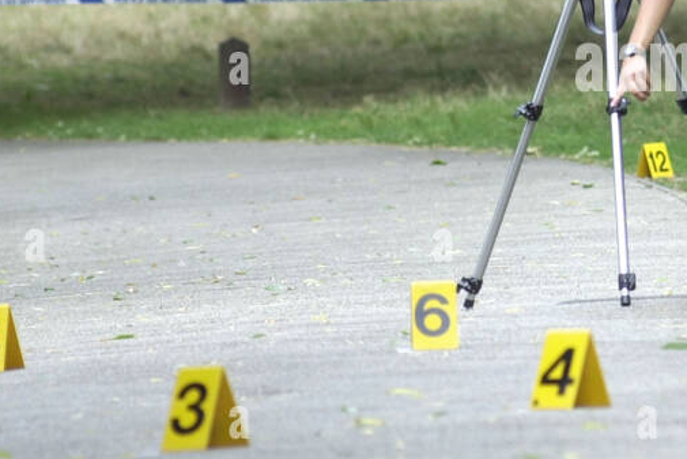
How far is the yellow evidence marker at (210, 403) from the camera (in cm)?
669.1
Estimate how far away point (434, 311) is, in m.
7.941
